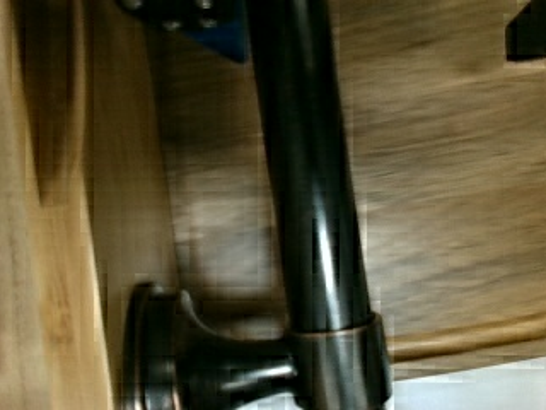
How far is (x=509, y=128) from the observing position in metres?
0.20

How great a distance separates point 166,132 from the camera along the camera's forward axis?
203 mm

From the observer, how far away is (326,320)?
0.442ft

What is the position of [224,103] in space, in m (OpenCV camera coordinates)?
(-0.019, -0.039, 0.203)

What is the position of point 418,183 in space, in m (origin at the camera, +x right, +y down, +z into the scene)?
(0.056, -0.008, 0.203)

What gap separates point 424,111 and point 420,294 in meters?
0.07

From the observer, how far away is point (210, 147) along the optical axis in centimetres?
20.3

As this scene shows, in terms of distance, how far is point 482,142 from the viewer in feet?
0.67

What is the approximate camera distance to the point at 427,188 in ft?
0.67

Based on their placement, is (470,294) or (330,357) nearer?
(330,357)

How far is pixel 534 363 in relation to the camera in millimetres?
217

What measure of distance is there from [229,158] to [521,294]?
4.88 inches

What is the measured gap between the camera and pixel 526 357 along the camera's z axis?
8.01 inches

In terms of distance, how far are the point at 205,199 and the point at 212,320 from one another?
0.153 feet

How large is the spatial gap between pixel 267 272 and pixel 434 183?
0.240 feet

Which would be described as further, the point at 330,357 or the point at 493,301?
the point at 493,301

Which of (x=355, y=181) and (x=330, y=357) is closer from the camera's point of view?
(x=330, y=357)

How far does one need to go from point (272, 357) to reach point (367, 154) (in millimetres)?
96

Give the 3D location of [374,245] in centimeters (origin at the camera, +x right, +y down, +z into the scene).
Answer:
(3.9, 1.5, 20.3)

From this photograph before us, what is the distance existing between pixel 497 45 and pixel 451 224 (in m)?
0.07

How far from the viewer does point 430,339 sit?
20.3 cm
